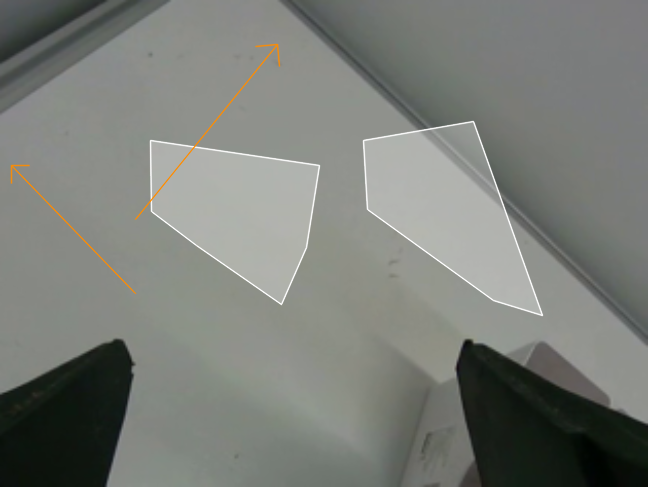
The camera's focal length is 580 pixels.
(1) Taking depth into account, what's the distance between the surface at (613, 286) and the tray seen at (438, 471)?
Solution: It's about 551 mm.
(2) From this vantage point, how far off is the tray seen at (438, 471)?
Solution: It's 453 mm away.
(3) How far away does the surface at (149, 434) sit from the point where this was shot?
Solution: 397 mm from the camera.
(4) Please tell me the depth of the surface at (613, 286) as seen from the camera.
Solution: Approximately 866 mm.
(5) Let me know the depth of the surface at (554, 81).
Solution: Roughly 711 mm.
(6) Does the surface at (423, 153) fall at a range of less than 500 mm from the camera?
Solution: No.
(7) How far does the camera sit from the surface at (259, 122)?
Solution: About 601 mm from the camera.
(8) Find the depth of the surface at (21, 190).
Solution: About 432 mm from the camera.
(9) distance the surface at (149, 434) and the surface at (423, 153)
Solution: About 485 mm, straight-line.
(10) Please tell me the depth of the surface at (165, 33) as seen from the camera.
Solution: The camera is 587 mm from the surface at (165, 33).
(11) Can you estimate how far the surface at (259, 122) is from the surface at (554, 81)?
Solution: roughly 369 mm
